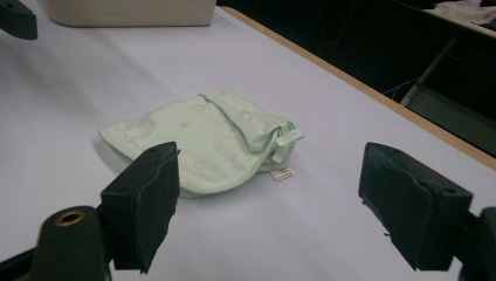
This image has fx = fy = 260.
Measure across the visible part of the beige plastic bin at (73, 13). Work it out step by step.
True size ≈ 23.5 cm
Edge pixels: (46, 13), (212, 13)
Size in pixels = 212 - 46 = 166 px
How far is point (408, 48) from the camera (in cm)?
148.0
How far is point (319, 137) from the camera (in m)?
0.281
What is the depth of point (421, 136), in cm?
34.6
